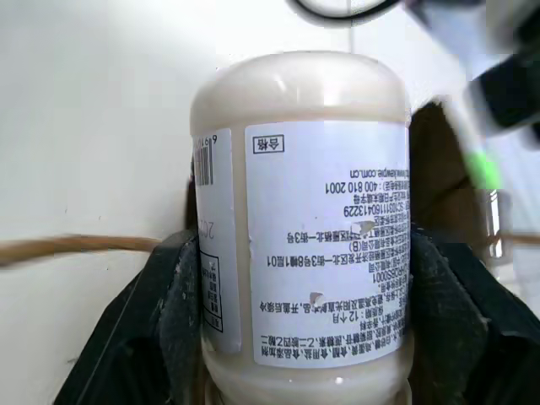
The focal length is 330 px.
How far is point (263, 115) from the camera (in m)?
0.067
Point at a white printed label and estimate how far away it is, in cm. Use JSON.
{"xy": [329, 224], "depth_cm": 6.6}
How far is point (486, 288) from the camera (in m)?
0.062
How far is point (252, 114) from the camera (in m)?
0.068
